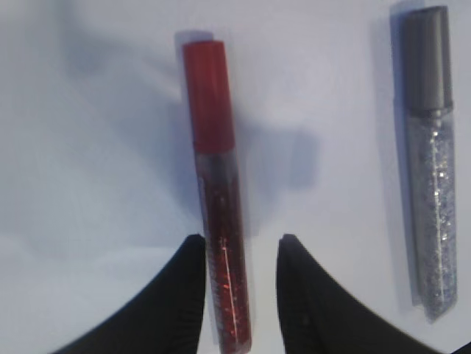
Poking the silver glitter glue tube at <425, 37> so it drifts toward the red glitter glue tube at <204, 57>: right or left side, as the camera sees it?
right

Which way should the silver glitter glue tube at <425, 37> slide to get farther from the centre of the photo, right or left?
right

